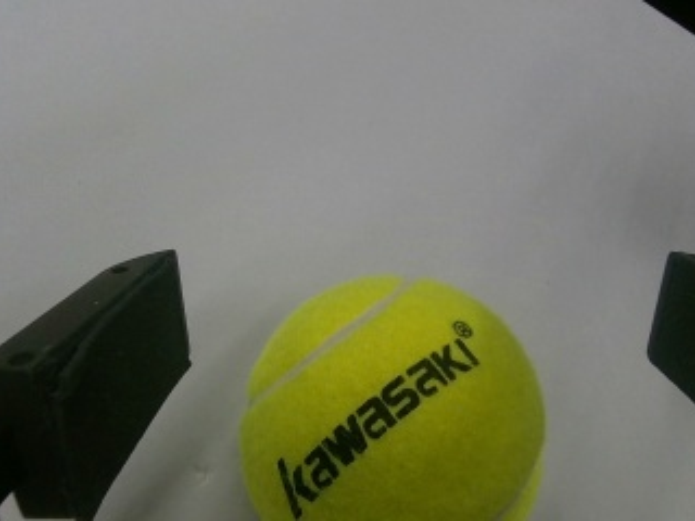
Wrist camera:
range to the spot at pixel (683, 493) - 15 centimeters
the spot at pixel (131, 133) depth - 17 centimeters
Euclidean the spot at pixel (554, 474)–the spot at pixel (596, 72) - 22 centimeters
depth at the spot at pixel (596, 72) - 26 centimeters
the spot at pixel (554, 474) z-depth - 15 centimeters
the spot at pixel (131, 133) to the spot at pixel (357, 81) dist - 10 centimeters
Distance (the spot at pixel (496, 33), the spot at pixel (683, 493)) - 23 centimeters
